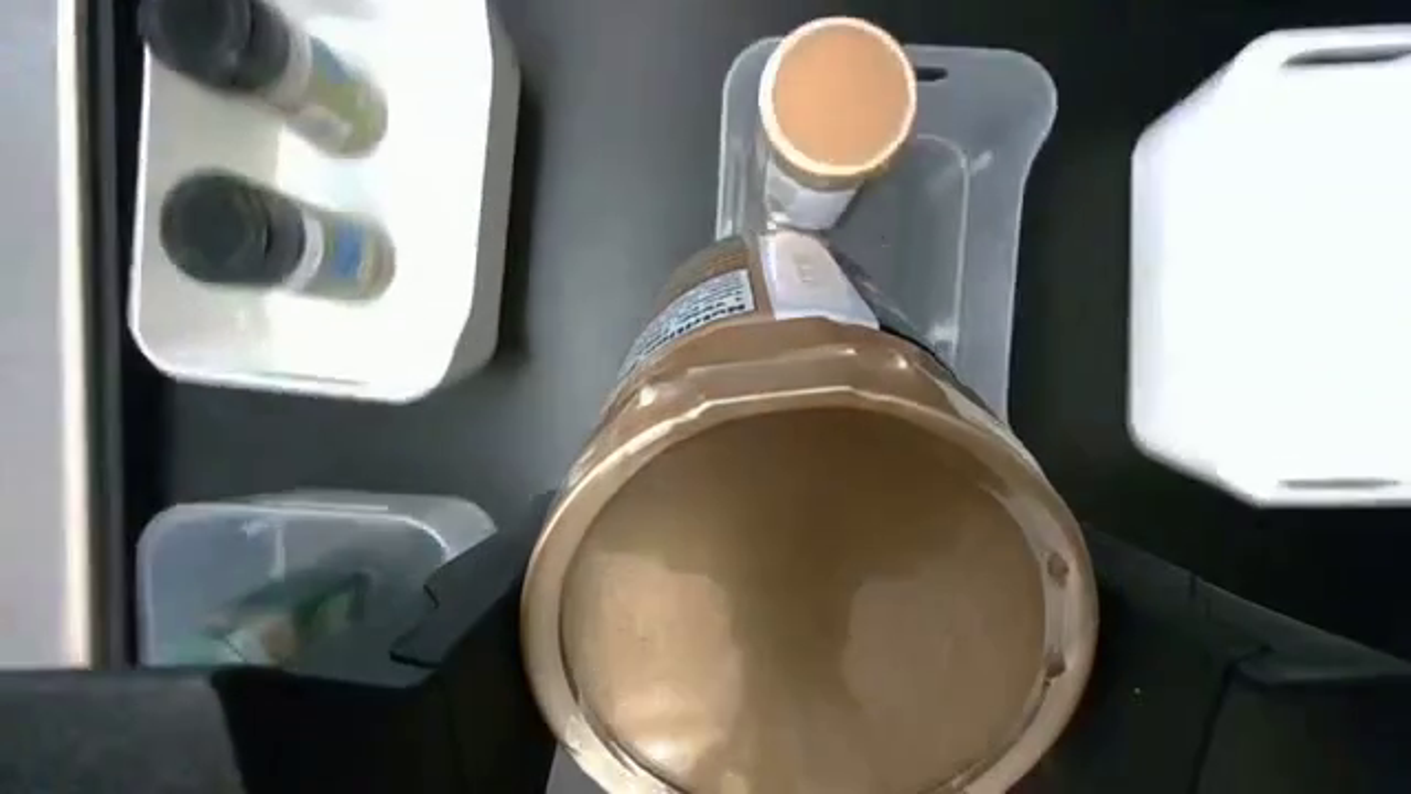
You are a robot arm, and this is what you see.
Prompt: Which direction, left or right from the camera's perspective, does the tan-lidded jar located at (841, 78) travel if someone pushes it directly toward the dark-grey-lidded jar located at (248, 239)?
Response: left

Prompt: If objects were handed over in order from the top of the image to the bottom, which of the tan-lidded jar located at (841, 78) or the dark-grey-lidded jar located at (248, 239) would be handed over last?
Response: the dark-grey-lidded jar

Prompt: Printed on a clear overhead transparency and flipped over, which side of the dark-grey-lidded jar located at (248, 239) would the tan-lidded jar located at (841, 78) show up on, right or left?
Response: left

